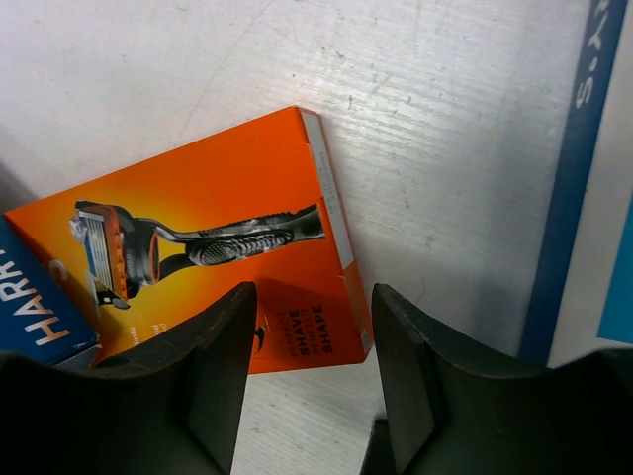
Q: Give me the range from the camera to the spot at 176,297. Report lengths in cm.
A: 17.0cm
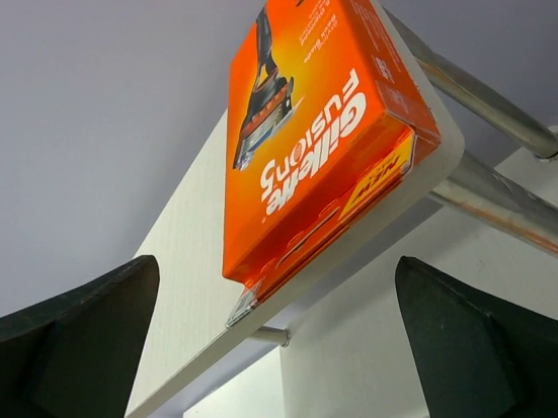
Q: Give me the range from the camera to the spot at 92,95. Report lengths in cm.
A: 36.2cm
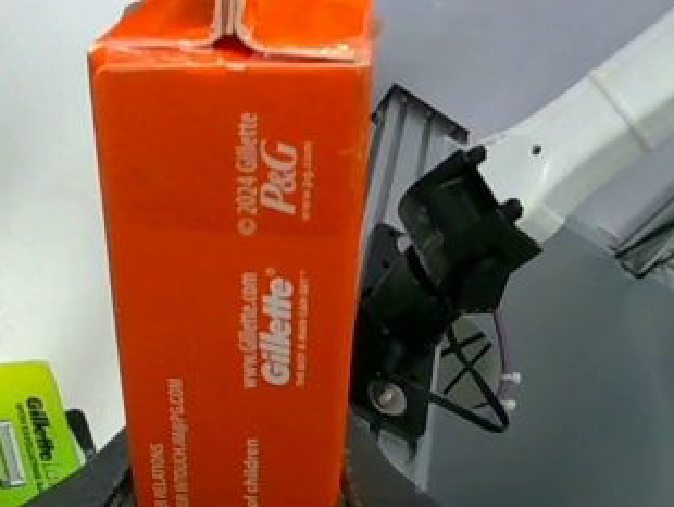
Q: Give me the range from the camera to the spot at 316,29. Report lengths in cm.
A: 7.8cm
